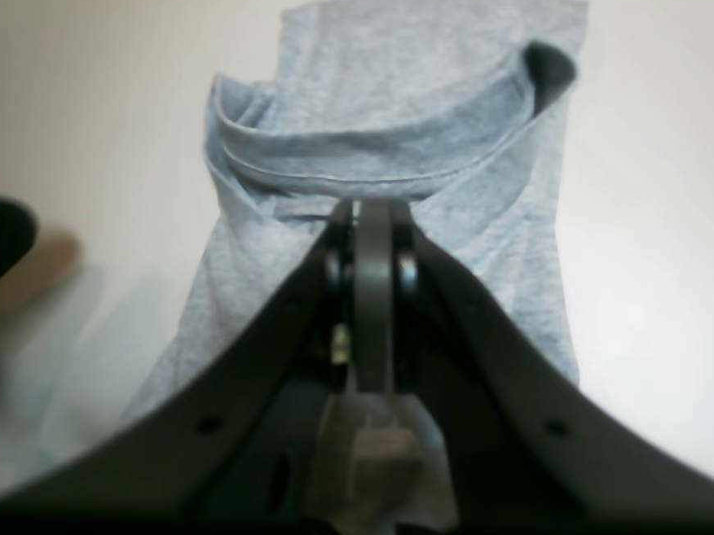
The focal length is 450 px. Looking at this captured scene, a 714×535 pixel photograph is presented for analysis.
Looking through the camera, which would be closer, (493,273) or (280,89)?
(493,273)

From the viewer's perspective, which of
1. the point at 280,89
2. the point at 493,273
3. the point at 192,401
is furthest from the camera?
the point at 280,89

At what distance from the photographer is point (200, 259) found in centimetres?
24.1

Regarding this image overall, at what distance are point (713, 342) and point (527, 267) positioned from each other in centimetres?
7.6

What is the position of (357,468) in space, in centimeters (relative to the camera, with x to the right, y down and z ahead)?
(0.0, 8.5, 18.8)

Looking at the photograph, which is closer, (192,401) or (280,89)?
(192,401)

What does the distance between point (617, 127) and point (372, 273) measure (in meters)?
0.165

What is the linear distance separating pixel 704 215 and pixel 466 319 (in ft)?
0.531

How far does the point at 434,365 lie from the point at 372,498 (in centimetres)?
12.7

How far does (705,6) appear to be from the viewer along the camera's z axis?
0.632 feet

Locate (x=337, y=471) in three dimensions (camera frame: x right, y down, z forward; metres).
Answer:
(-0.008, 0.086, 0.190)

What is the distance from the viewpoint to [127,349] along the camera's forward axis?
24.7cm

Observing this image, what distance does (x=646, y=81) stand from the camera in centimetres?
19.4

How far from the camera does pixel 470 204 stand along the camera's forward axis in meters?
0.179

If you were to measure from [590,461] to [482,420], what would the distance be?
1.8 cm

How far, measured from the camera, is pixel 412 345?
9.4 cm

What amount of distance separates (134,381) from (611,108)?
27.2 cm

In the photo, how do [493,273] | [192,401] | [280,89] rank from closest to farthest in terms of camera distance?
[192,401] < [493,273] < [280,89]

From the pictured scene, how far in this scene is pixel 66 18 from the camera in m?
0.328

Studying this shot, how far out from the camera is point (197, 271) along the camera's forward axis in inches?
9.38

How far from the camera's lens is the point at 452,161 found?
19.1 centimetres

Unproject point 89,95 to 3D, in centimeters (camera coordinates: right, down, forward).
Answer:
(-17.5, -11.3, 30.1)

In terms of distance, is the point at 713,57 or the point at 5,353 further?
the point at 5,353
